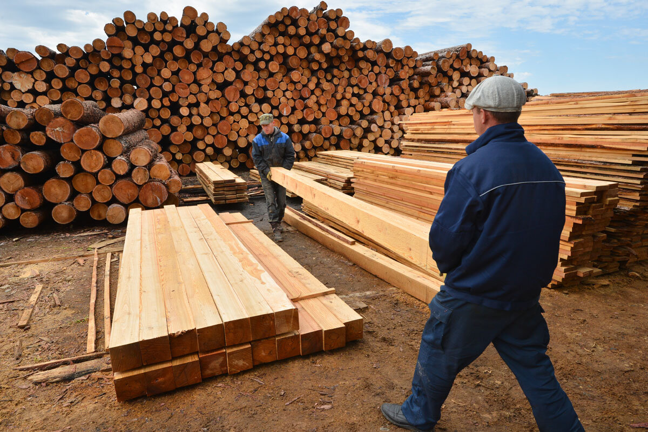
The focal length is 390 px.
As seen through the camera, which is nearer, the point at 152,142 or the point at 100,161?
the point at 100,161

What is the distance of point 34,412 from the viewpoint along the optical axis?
105 inches

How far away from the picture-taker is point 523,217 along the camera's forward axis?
6.07ft

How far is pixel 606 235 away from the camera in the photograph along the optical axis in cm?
461

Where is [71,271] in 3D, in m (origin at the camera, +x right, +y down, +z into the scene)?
(-3.33, 0.73, 5.17)

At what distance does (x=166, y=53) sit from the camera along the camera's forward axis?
1012cm

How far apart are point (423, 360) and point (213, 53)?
10.3 metres

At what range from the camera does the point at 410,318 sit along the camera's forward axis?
152 inches

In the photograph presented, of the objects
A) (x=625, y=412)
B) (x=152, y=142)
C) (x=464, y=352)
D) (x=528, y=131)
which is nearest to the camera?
(x=464, y=352)

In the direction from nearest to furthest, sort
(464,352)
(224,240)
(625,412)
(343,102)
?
1. (464,352)
2. (625,412)
3. (224,240)
4. (343,102)

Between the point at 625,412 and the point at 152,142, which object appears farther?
the point at 152,142

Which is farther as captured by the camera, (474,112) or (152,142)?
(152,142)

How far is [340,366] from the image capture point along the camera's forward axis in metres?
3.09

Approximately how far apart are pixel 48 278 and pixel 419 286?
458 cm

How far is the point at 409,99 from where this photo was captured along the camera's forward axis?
12258 mm

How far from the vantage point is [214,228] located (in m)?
4.80

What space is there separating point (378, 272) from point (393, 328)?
50.5 inches

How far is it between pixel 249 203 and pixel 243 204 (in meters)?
0.17

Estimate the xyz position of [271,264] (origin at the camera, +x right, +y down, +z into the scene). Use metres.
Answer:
(-0.59, 0.54, 4.37)

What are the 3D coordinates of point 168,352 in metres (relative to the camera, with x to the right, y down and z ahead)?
(-1.06, 0.93, 2.68)

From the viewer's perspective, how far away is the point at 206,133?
427 inches

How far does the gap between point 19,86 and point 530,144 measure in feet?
38.0

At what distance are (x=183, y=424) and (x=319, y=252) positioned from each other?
146 inches
